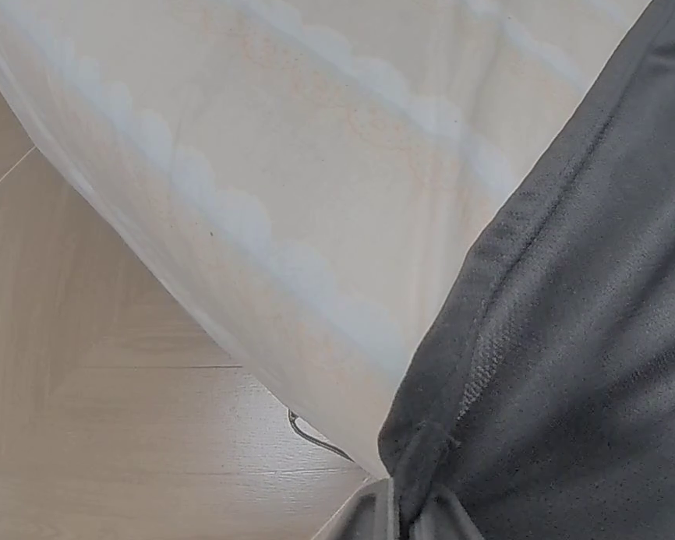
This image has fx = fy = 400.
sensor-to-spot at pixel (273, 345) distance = 151 millimetres
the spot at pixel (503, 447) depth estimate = 112 millimetres
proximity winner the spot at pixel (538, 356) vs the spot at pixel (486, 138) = the spot at pixel (538, 356)
